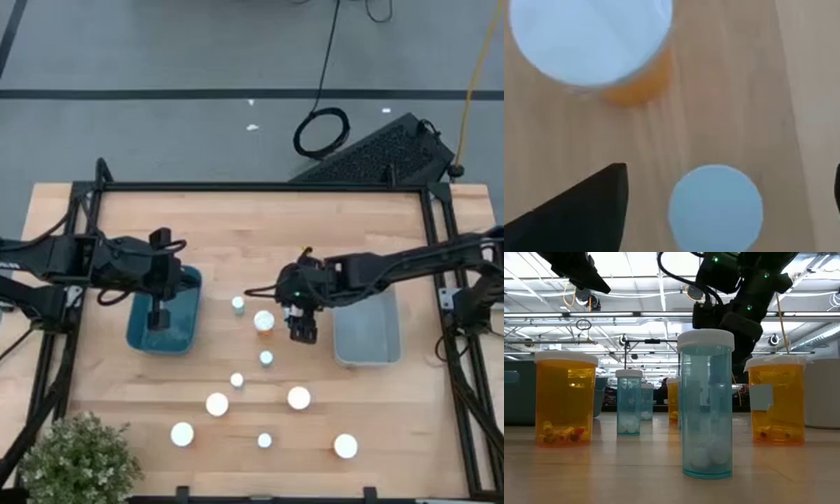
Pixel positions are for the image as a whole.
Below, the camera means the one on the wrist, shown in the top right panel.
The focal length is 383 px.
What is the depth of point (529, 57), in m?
0.101
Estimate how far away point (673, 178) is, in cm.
16.3
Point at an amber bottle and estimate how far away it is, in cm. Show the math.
Pixel: (588, 9)
Edge pixels: (509, 18), (671, 18)
Span in pixels = 671 - 509 = 162 px
Physical span ~ 4.4 cm
Distance = focal length * physical span / span in pixels = 383 * 4.4 / 162 = 10.4 cm
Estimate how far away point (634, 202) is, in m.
0.162
